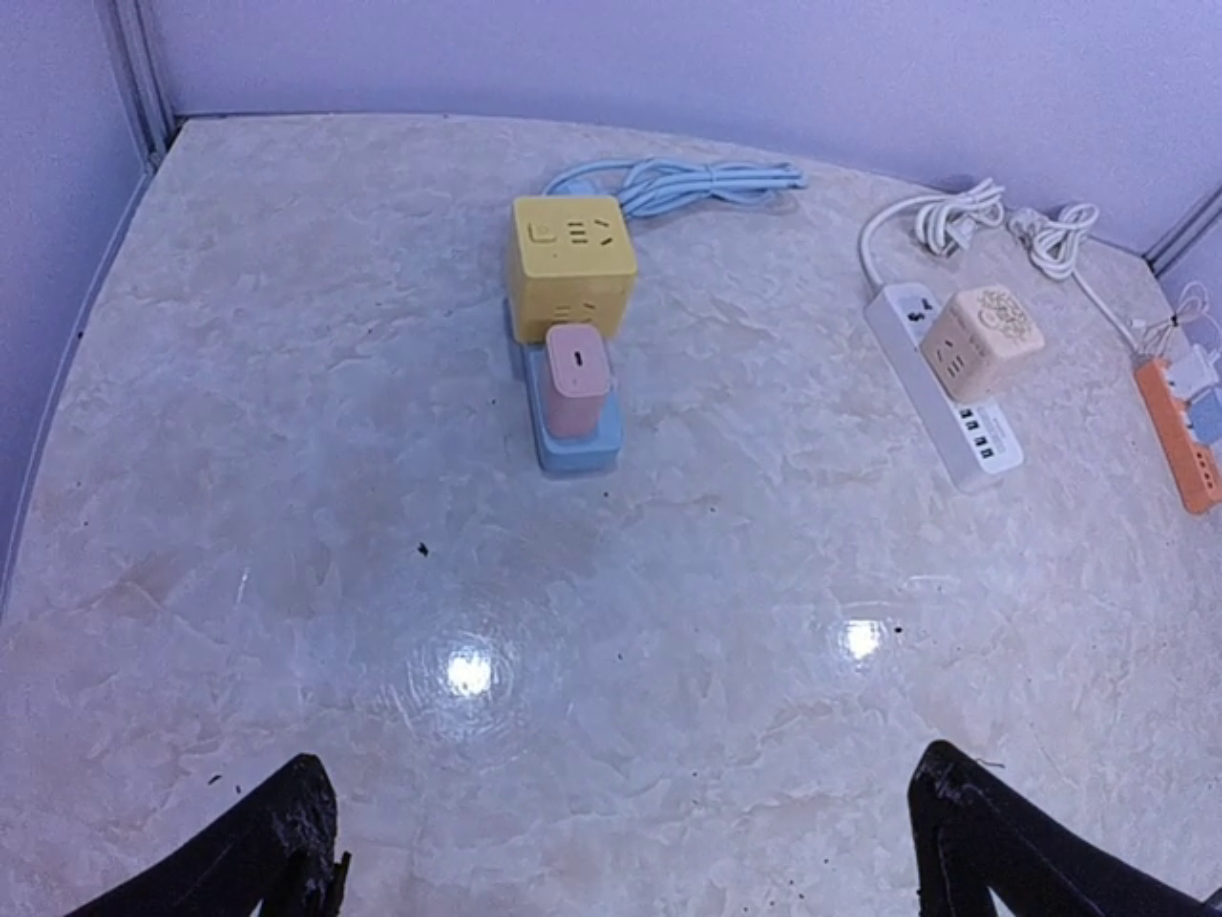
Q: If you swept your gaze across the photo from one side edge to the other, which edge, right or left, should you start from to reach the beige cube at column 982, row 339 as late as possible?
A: left
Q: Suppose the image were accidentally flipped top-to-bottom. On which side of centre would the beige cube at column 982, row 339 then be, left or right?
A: right
